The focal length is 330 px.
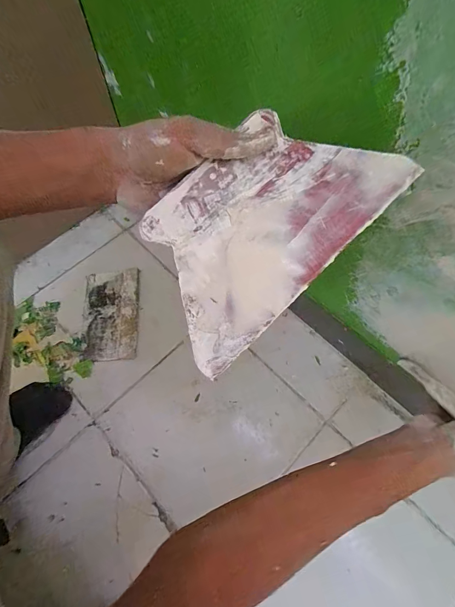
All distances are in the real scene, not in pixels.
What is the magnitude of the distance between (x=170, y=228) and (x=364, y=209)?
151 mm

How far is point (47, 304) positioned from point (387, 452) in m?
0.659

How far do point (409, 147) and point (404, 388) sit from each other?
451 mm

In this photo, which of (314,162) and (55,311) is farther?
(55,311)

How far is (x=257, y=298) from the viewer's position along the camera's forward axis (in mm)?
242

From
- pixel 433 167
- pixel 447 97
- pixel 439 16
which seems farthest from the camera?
pixel 433 167

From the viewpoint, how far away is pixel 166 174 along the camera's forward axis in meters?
0.260

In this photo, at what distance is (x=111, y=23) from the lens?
1.028 ft

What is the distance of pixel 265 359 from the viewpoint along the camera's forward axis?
2.076 ft

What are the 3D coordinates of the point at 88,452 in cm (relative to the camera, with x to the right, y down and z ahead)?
(-24.0, 25.9, 56.6)

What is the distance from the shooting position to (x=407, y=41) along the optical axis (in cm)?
24.0

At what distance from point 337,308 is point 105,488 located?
19.25 inches

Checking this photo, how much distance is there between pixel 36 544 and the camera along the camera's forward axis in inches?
19.85

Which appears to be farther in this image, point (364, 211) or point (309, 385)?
point (309, 385)

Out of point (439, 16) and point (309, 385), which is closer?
point (439, 16)

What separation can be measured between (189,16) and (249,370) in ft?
1.695

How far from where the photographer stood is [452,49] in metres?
0.226

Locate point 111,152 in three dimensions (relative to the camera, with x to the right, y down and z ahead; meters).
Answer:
(-0.089, -0.117, 0.251)

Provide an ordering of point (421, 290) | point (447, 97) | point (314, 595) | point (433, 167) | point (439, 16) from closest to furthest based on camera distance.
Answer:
point (439, 16) < point (447, 97) < point (433, 167) < point (421, 290) < point (314, 595)

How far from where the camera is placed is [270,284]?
24.3cm

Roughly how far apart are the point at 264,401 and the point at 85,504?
1.122 feet

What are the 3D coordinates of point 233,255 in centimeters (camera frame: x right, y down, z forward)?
(0.5, -3.7, 24.8)

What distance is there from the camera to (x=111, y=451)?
1.864 feet
